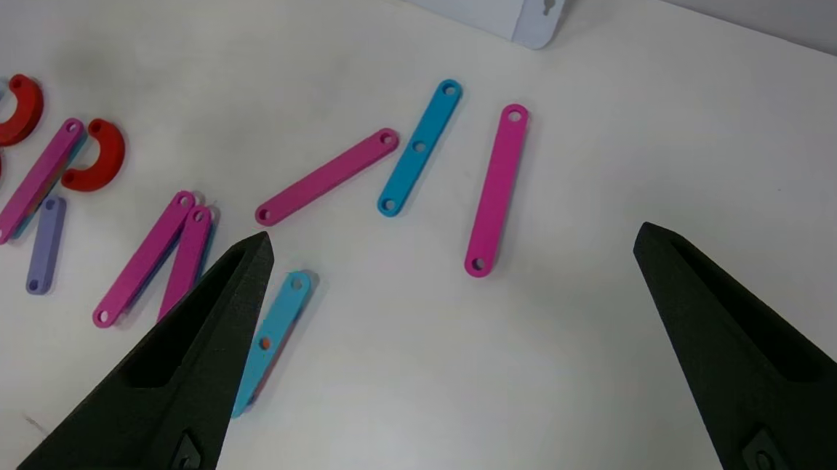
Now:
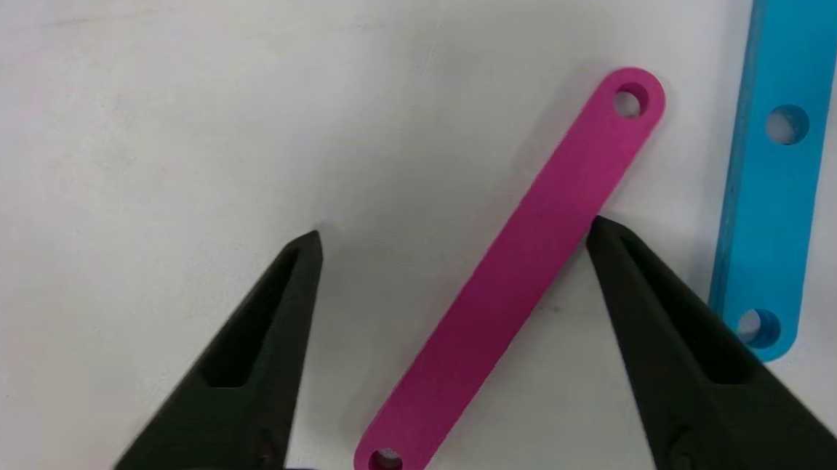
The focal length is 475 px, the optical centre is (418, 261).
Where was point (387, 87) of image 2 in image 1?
[313, 108]
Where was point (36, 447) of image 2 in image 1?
[164, 185]
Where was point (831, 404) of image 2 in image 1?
[403, 242]
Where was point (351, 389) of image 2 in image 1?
[265, 195]
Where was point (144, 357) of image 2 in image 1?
[209, 167]
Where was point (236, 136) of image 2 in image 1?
[265, 109]
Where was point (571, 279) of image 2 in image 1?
[343, 181]
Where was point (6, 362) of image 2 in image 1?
[167, 156]
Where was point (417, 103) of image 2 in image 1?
[320, 116]
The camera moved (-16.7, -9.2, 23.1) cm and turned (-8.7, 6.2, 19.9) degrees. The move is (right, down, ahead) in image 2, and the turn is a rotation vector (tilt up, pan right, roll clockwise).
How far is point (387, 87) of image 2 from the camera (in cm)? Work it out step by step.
Match in image 1: (313, 108)
Lens distortion: small
Without the rotation = (313, 108) rotated by (8.7, -6.2, -19.9) degrees = (186, 78)
Shift in x = 186 − 387 = -201 px
Pixels from centre = 186 − 418 = -232 px
Depth = (focal length × move right − pixels from centre × move ahead) ÷ shift = (475 × (-16.7) − (-232) × 23.1) ÷ (-201) = (-7932.5 − (-5359.2)) ÷ (-201) = -2573.3 ÷ (-201) = 12.8 cm
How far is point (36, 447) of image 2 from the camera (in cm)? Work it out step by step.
Match in image 1: (164, 185)
Lens distortion: small
Without the rotation = (164, 185) rotated by (8.7, -6.2, -19.9) degrees = (62, 213)
Shift in y = 213 − 447 = -234 px
Pixels from centre = 213 − 261 = -48 px
Depth = (focal length × move down − pixels from centre × move ahead) ÷ shift = (475 × (-9.2) − (-48) × 23.1) ÷ (-234) = (-4370 − (-1108.8)) ÷ (-234) = -3261.2 ÷ (-234) = 13.9 cm
